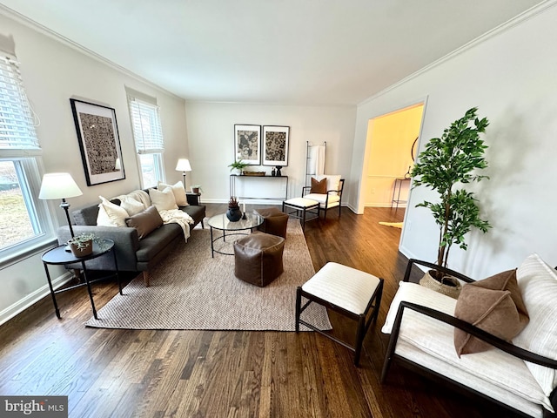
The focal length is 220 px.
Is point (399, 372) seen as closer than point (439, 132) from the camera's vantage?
Yes

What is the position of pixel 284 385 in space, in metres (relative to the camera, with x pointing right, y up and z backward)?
(0.04, -1.12, -1.43)

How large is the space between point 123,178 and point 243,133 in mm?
2946

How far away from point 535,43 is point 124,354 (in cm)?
373

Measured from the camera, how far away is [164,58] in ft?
8.77

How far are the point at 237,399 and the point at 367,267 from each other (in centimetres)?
210

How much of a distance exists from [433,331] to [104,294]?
280 cm

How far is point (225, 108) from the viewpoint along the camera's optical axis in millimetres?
5293

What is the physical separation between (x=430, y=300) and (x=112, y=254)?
2.73 m

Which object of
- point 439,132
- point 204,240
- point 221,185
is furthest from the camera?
point 221,185

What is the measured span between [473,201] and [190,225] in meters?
3.36

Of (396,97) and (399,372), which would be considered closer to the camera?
(399,372)

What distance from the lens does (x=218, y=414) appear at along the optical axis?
4.17 ft

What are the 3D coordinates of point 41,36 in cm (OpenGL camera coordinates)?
(-218, 159, -206)

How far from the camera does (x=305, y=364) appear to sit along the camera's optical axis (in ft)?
5.15

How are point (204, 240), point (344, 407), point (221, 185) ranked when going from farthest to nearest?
1. point (221, 185)
2. point (204, 240)
3. point (344, 407)

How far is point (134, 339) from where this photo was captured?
1.74 metres

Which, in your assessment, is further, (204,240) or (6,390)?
(204,240)

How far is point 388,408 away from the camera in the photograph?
1323 millimetres

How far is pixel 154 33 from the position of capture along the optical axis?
80.6 inches

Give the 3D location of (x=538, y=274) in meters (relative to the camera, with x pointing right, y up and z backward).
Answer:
(1.39, -0.35, -1.20)

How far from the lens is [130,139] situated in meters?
3.41

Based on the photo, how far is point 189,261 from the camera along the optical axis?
288 centimetres
